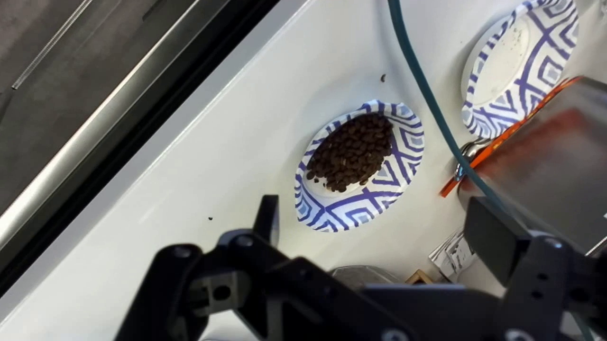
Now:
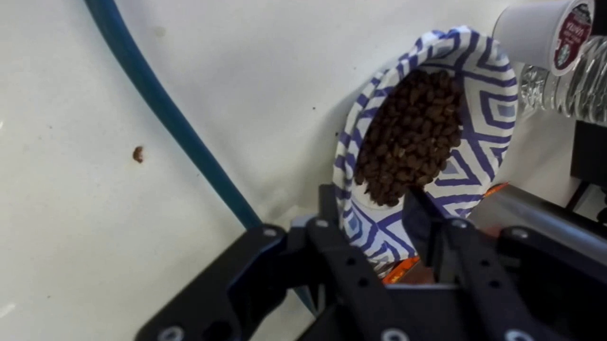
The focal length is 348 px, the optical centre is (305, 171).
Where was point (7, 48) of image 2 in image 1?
[350, 38]
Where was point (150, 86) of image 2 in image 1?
[407, 47]
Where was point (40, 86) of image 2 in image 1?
[356, 52]
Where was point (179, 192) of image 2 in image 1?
[394, 97]
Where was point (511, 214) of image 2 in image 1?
[586, 99]
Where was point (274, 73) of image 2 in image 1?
[445, 26]
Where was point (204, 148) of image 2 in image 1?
[422, 73]
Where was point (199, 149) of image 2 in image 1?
[420, 74]
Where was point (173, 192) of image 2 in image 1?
[392, 97]
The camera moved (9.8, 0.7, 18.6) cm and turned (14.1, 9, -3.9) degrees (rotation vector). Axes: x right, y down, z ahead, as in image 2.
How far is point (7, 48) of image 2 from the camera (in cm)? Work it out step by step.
In image 1: (350, 38)
Lens distortion: small
Without the rotation = (350, 38) rotated by (-14.1, -9, 3.9) degrees = (299, 132)
Disparity in x = 299 - 7 = 292 px
Pixels from centre = 299 - 305 = -6 px
Depth = (focal length * move right - pixels from centre * move ahead) / disparity = (348 * 9.8 - (-6) * 18.6) / 292 = (3410.4 - (-111.6)) / 292 = 3522 / 292 = 12.1 cm
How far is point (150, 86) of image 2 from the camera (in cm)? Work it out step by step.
In image 1: (407, 47)
Lens distortion: small
Without the rotation = (407, 47) rotated by (-14.1, -9, 3.9) degrees = (351, 145)
Disparity in x = 351 - 150 = 201 px
Pixels from centre = 351 - 305 = 46 px
Depth = (focal length * move right - pixels from centre * move ahead) / disparity = (348 * 9.8 - 46 * 18.6) / 201 = (3410.4 - 855.6) / 201 = 2554.8 / 201 = 12.7 cm
